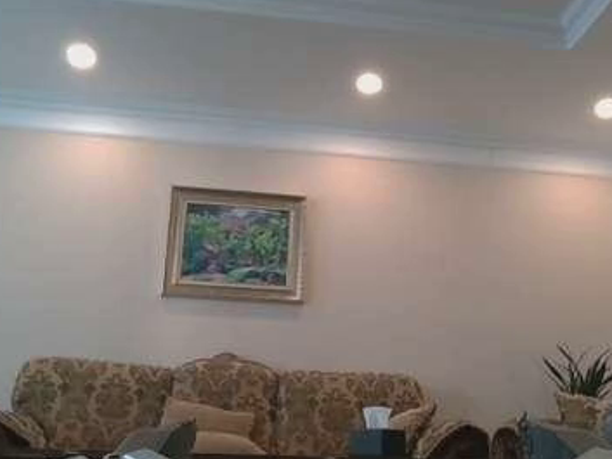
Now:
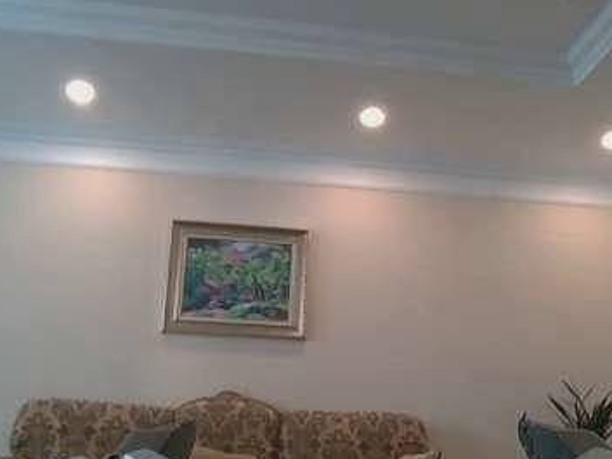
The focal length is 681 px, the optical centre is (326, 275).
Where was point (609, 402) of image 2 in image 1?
[602, 365]
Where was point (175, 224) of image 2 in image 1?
[175, 190]
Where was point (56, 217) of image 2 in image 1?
[57, 182]
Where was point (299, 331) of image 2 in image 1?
[296, 295]
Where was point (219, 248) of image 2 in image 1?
[218, 214]
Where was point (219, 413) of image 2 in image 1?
[218, 372]
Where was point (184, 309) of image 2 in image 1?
[183, 273]
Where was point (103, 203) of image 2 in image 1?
[103, 169]
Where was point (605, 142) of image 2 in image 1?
[599, 111]
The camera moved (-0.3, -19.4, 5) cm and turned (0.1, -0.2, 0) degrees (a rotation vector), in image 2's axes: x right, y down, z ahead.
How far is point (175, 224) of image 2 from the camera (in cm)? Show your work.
Same point in image 1: (175, 190)
Lens distortion: small
With the camera's turn undone = (175, 190) rotated by (-0.1, 0.2, 0) degrees = (178, 191)
Parallax in y = 191 - 224 = -33 px
Pixels from centre = 191 - 275 = -84 px
Depth = (focal length · move down - pixels from centre · move ahead) / parallax = (681 · (-19.4) - (-84) · 5) / (-33) = (-13211.4 - (-420)) / (-33) = -12791.4 / (-33) = 387.6 cm
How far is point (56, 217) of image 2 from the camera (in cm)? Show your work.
Same point in image 1: (57, 182)
Lens distortion: small
With the camera's turn undone = (57, 182) rotated by (-0.1, 0.2, 0) degrees = (60, 183)
Parallax in y = 183 - 217 = -34 px
Pixels from centre = 183 - 275 = -92 px
Depth = (focal length · move down - pixels from centre · move ahead) / parallax = (681 · (-19.4) - (-92) · 5) / (-34) = (-13211.4 - (-460)) / (-34) = -12751.4 / (-34) = 375.0 cm
